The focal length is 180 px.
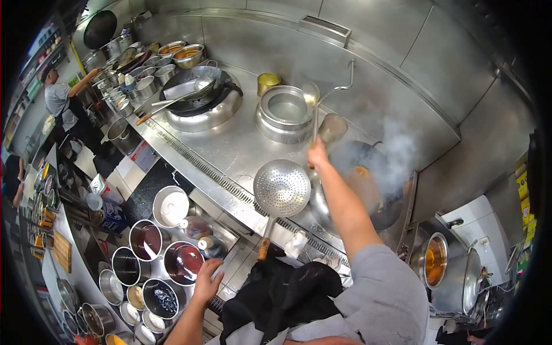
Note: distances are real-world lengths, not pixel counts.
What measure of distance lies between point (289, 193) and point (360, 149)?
0.432 metres

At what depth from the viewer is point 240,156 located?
37.04 inches

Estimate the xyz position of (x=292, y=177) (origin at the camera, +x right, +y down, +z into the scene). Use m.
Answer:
(0.094, 0.014, 0.824)

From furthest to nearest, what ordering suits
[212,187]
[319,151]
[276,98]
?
[276,98], [212,187], [319,151]

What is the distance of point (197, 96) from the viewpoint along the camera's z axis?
872 mm

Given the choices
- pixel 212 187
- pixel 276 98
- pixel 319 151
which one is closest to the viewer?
pixel 319 151

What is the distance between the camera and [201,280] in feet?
1.326

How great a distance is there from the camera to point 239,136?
983mm

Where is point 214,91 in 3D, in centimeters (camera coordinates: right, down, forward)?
(-37.6, -53.9, 100.9)

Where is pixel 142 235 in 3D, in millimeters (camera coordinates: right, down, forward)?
(-590, 280, 610)

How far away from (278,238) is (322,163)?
36.9 cm

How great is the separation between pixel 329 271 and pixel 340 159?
55.0 centimetres

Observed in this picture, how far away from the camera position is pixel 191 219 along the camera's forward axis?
556 mm

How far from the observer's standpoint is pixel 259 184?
0.794 meters

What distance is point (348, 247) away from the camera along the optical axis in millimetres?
350

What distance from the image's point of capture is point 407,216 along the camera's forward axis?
82.3 cm

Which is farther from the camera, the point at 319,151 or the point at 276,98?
the point at 276,98

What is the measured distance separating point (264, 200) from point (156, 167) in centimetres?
151.1

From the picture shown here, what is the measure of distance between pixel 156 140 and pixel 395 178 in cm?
128.6

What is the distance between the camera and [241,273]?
130.0cm

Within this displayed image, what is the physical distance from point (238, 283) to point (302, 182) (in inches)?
41.62
